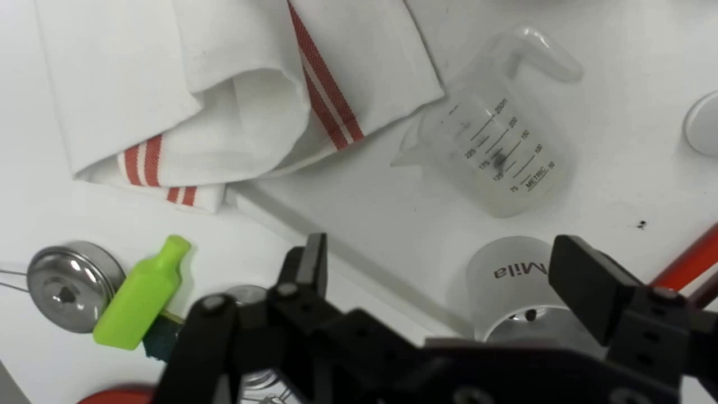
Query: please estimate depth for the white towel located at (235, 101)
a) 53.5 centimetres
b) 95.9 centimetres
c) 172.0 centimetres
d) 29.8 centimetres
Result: d
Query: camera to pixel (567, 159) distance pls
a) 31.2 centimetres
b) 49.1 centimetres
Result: a
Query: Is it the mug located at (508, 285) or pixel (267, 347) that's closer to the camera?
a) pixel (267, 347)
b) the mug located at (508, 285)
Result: a
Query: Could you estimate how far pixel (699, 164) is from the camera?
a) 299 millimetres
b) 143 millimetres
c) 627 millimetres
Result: a
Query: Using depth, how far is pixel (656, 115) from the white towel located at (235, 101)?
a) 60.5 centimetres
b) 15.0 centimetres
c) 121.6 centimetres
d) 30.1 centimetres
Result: d
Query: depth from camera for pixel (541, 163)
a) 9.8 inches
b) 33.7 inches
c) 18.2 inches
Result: a
